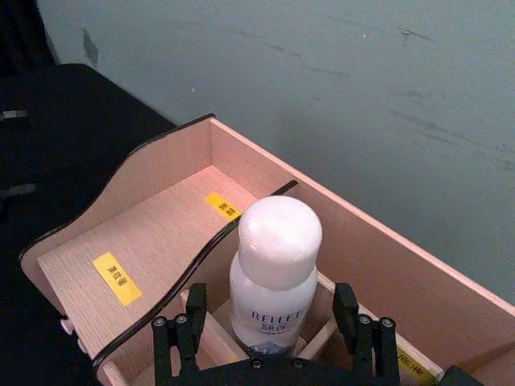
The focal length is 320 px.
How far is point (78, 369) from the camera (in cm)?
25.8
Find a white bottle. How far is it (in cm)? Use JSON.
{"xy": [272, 275], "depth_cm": 13.0}
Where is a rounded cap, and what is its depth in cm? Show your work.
Location: (279, 231)
Edge pixels: (280, 196), (280, 289)
Size in pixels = 289 - 196 = 93 px
True size: about 4.0 cm
Depth = focal length * true size / size in pixels = 320 * 4.0 / 93 = 13.8 cm
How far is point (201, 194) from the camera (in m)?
0.295
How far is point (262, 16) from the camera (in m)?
0.308
